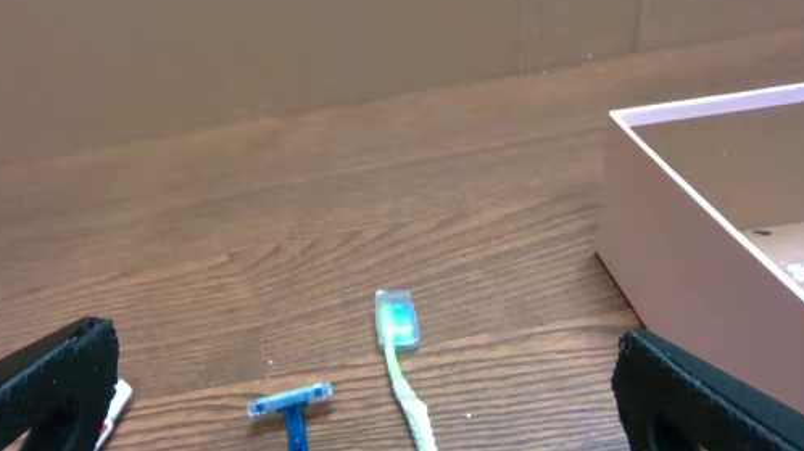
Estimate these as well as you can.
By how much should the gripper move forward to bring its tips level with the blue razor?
Around 11.0 centimeters forward.
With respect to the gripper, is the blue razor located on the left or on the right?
Left.
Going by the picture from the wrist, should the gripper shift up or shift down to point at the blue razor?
The answer is down.
